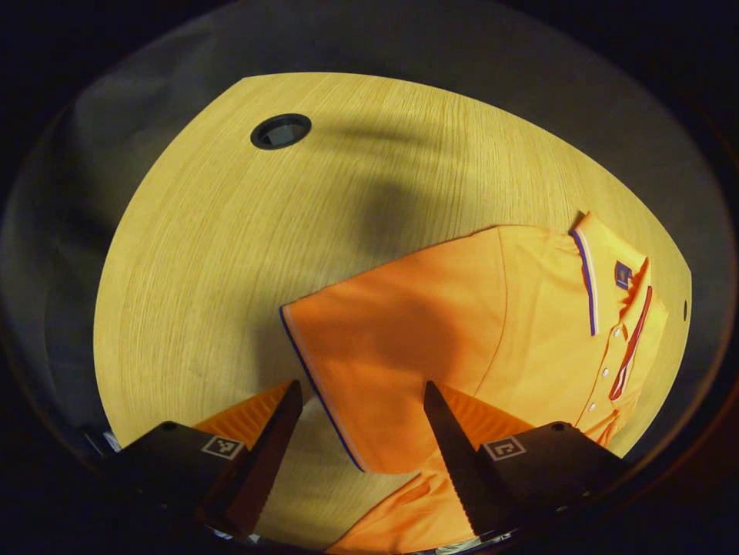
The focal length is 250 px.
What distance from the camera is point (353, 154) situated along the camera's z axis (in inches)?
6.92

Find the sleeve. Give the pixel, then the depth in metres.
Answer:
(379, 347), 0.143 metres

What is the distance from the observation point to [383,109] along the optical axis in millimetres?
193

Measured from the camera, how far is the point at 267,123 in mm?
180

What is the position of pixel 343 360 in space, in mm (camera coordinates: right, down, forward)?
(-15, 56, 140)

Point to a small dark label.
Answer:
[623, 274]

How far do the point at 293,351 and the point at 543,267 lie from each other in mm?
196

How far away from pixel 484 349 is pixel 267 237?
0.17m

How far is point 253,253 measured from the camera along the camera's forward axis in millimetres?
154

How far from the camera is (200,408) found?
12.7cm

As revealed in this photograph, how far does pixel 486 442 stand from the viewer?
0.07 metres

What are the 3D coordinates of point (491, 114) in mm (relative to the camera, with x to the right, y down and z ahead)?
(144, -217, 200)

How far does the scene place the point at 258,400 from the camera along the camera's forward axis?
0.355 ft

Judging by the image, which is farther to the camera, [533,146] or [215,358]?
[533,146]

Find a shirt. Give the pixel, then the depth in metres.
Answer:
[487, 331], 0.148 metres

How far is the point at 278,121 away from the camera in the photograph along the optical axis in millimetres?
182

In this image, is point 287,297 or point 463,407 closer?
point 463,407

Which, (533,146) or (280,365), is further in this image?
(533,146)

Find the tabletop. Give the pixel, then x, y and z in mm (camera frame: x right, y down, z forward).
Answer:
(241, 254), at (-88, -18, 154)

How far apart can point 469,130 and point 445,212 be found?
12.7cm

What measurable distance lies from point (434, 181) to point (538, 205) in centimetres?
10.3
